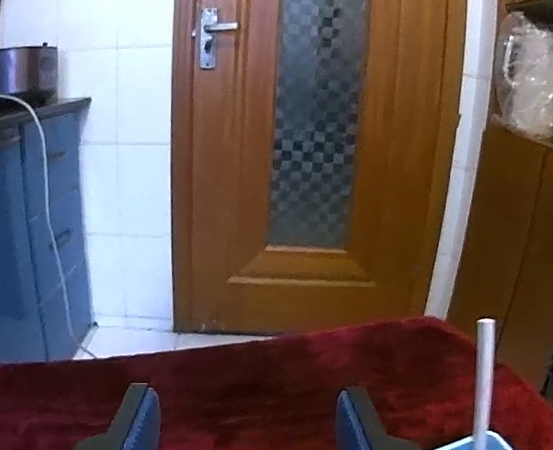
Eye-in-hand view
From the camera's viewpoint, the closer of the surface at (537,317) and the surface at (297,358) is the surface at (297,358).
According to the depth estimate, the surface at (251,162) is 141 centimeters from the camera.
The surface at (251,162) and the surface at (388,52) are 53 centimeters apart.
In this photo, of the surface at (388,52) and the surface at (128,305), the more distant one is the surface at (128,305).
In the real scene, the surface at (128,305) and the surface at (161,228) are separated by 31 centimeters, point to point.
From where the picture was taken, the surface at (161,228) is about 149 centimeters away.
